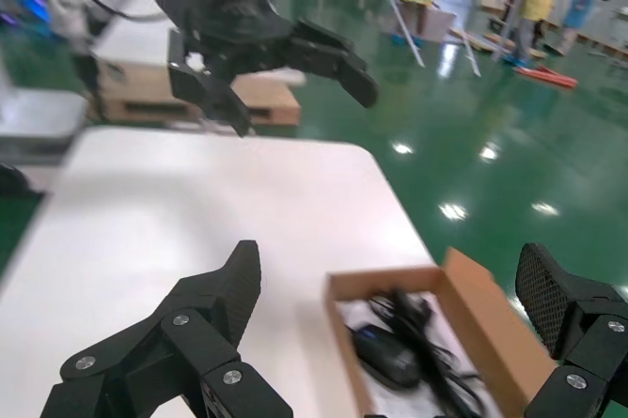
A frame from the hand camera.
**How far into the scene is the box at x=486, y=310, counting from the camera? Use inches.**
21.3

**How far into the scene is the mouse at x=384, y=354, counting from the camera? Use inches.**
19.0

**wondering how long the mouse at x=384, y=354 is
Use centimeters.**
10.5

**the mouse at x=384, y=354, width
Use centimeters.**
5.3

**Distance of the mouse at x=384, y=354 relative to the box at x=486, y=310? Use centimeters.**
15.3

